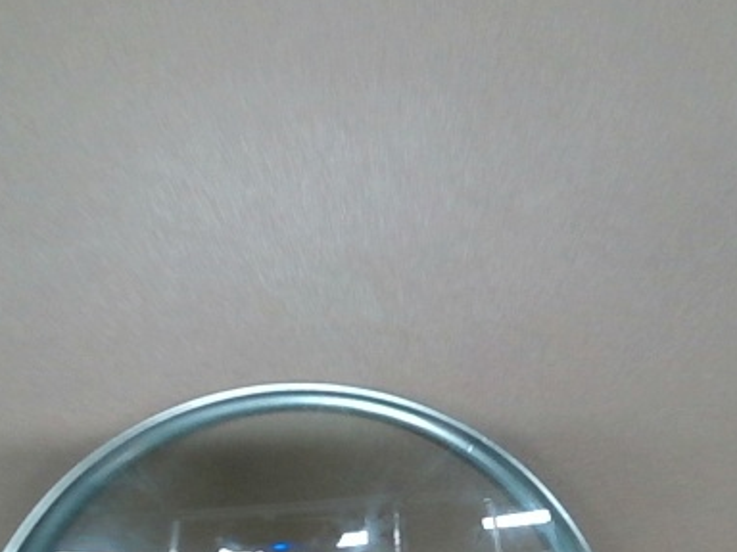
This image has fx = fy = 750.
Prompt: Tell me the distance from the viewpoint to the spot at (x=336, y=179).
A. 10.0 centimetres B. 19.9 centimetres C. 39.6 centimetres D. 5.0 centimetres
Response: B

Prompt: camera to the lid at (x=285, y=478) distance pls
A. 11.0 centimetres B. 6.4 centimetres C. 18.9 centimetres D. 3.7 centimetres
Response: C

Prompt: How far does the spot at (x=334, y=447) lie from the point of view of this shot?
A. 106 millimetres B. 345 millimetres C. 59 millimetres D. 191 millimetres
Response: D

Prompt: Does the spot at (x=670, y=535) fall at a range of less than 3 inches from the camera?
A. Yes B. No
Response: B

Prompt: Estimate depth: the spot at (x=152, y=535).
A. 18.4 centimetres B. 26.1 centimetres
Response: A

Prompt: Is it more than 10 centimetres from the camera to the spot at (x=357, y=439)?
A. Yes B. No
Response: A

